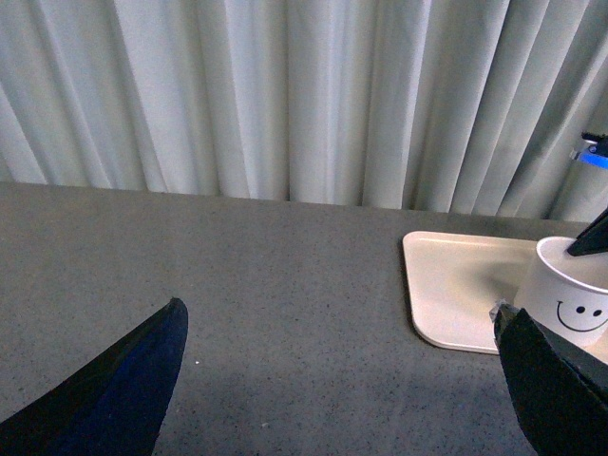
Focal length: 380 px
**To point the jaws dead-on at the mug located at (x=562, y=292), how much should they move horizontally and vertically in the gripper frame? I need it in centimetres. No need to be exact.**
The gripper should go 24 centimetres to the right and 16 centimetres down.

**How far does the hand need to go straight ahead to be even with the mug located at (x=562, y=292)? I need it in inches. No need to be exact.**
That'd be 8 inches.

